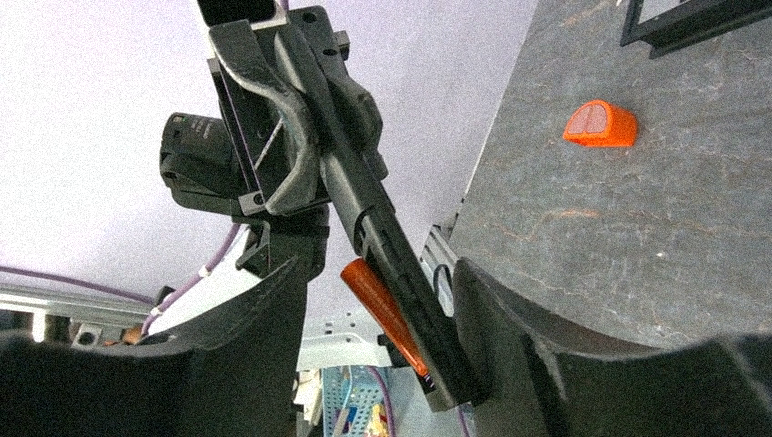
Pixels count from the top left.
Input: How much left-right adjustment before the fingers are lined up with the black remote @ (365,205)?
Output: 0.4 cm left
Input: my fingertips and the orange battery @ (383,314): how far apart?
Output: Approximately 2.7 cm
